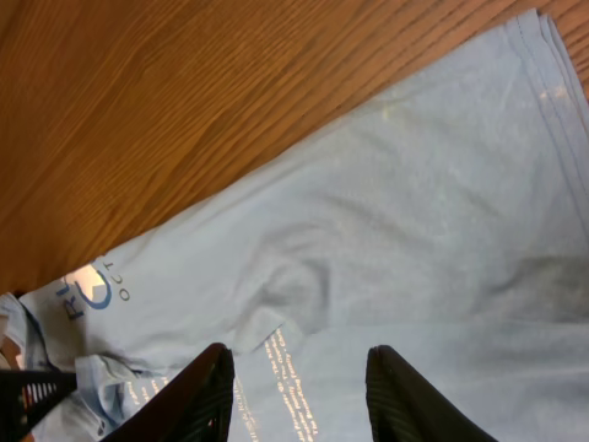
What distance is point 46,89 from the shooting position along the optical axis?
439 mm

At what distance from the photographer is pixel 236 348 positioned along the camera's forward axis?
35.9 centimetres

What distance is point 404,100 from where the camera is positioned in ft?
0.834

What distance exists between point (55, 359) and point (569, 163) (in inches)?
23.25

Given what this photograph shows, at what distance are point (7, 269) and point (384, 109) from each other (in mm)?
554

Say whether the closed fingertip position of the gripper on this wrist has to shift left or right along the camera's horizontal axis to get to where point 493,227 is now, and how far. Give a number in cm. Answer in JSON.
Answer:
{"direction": "right", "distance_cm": 12.1}

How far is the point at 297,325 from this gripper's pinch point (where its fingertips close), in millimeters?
233

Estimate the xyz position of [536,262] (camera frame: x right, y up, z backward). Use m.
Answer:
(0.143, -0.024, -0.232)

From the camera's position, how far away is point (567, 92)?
211mm

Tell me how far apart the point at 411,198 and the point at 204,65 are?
20.1 centimetres

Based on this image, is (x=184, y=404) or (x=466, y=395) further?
(x=466, y=395)

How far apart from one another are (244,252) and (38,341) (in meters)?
0.383

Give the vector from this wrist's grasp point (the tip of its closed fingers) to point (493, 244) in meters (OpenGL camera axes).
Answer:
(0.121, 0.020, -0.147)

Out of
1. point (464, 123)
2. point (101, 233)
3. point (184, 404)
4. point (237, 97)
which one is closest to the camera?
point (184, 404)

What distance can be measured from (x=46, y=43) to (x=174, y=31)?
190 millimetres

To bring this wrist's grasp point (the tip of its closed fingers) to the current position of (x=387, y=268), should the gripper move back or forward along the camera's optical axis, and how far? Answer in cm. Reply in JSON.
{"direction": "forward", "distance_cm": 18.3}

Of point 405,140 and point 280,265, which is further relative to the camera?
point 280,265

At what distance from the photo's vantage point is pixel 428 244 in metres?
0.261

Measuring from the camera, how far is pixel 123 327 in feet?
1.422

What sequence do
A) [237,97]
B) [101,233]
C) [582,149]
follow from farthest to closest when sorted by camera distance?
[101,233] > [237,97] > [582,149]

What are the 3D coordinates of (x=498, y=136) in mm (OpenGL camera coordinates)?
(120, 49, -231)

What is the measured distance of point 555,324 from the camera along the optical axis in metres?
0.232

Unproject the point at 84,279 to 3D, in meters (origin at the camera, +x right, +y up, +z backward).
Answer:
(-0.242, -0.067, -0.458)

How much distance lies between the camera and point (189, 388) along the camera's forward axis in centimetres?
6.9

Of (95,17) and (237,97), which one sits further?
(95,17)

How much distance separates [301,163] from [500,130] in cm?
13.4

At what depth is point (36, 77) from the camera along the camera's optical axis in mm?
445
